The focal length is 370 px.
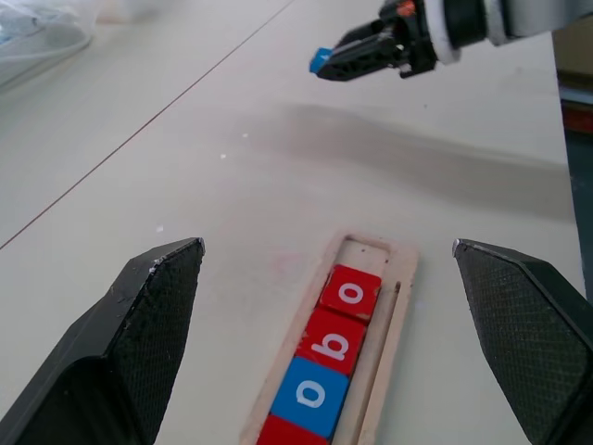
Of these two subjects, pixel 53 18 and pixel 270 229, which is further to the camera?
pixel 53 18

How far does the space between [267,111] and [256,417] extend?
278mm

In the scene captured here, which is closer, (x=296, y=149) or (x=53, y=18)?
(x=296, y=149)

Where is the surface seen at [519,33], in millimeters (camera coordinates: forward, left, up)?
(238, -146, 125)

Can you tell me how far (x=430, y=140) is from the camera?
328mm

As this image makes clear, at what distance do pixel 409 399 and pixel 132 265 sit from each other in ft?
0.530

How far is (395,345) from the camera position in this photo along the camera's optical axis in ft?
0.647

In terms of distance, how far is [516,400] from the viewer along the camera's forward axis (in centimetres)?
7.2

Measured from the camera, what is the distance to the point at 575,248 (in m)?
0.246

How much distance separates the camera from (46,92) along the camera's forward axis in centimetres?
39.5

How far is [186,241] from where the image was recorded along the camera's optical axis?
9.3cm

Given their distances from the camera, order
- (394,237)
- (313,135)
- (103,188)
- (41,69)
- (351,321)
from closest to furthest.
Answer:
(351,321) → (394,237) → (103,188) → (313,135) → (41,69)

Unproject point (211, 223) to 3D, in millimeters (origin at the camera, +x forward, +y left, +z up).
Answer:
(264, 61, 0)

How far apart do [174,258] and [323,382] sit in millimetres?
126

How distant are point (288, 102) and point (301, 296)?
8.84 inches

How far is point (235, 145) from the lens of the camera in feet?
1.072

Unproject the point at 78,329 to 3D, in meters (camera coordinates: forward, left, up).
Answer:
(0.061, 0.037, -0.018)

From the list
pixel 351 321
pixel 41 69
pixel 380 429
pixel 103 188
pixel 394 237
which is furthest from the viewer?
pixel 41 69

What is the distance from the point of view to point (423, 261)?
0.786 feet

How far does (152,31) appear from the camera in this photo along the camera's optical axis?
19.90 inches

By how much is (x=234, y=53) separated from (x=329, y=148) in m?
0.225

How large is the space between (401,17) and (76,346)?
0.958 feet

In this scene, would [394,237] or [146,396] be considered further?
[394,237]
